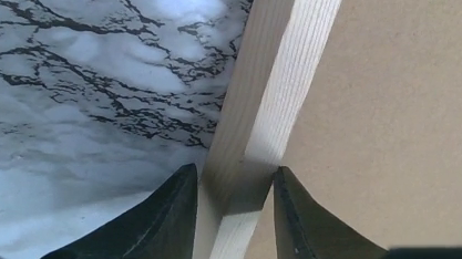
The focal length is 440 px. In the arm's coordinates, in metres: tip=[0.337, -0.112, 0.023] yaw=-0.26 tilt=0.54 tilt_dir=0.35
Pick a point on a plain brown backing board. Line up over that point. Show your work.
Plain brown backing board: pixel (451, 126)
Where the gripper would land: (234, 175)
Offset right in the image ≈ 0.105 m
Offset up in the image ≈ -0.010 m (measured in the arm's xy plane; from this camera angle, the point appears above the landing spot)
Image right, in the arm's axes = (cos(yaw), sin(yaw)) = (cos(-0.26), sin(-0.26)) = (0.966, -0.257)
Image up, in the arm's axes = (-sin(yaw), cos(yaw)) = (0.257, 0.966)
Move = offset right × image right + offset up × image up = 0.105 × (0.966, -0.257) + (-0.010) × (0.257, 0.966) = (0.099, -0.037) m
New position = tip + move = (0.337, -0.112) + (0.099, -0.037) = (0.436, -0.149) m
Length of the move = √(0.099² + (-0.037)²) = 0.106 m
Lined up to begin with (within 0.02 m)? 0.106 ≥ 0.02, so no
